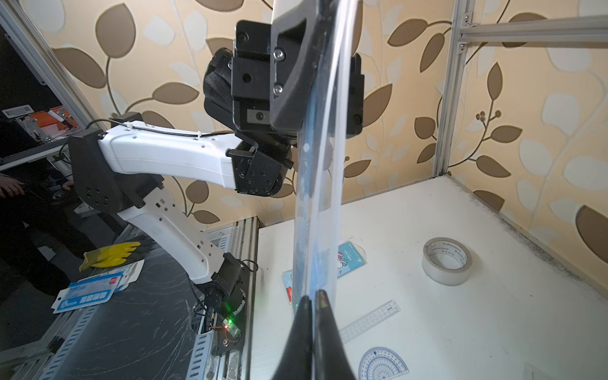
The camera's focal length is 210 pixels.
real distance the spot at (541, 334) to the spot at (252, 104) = 58.6 centimeters
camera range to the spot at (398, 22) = 58.0 centimeters
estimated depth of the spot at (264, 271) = 61.9 centimeters
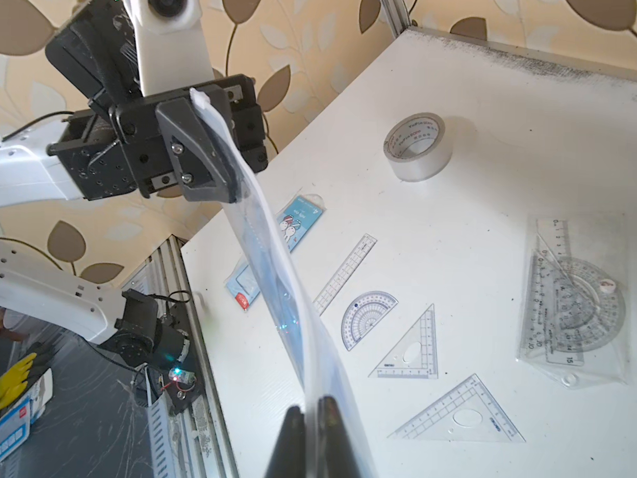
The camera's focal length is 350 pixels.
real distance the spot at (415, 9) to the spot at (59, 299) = 84.5 centimeters
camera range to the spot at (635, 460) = 29.9 centimeters
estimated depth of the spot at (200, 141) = 20.1 centimeters
